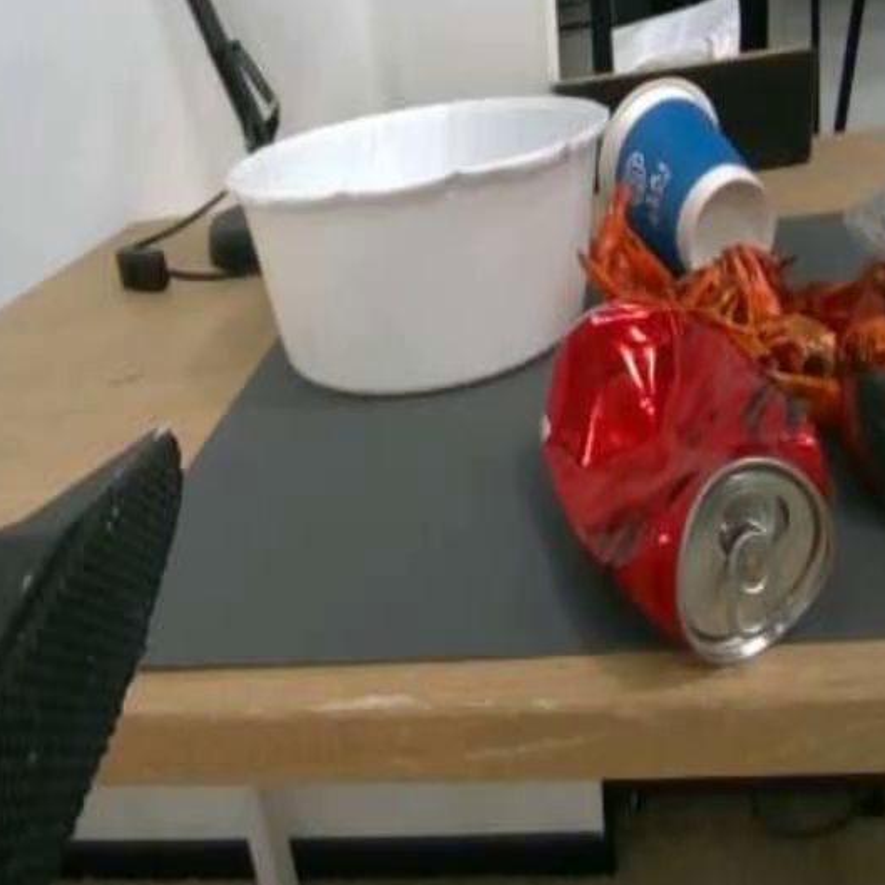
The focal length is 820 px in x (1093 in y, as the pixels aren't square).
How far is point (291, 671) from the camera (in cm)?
27.7
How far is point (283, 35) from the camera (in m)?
0.851
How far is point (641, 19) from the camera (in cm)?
93.4
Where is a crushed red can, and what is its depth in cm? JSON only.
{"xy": [726, 537], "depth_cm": 23.9}
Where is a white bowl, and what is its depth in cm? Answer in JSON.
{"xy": [420, 233], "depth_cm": 39.6}
